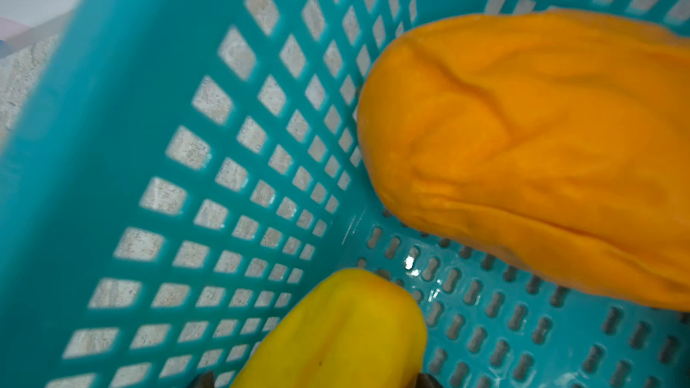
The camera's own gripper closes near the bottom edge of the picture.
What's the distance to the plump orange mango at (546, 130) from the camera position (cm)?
roughly 6.4 centimeters
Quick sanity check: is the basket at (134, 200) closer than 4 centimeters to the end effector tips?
no
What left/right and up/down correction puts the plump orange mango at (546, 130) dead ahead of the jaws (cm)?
right: 5.1 centimeters; up: 7.6 centimeters
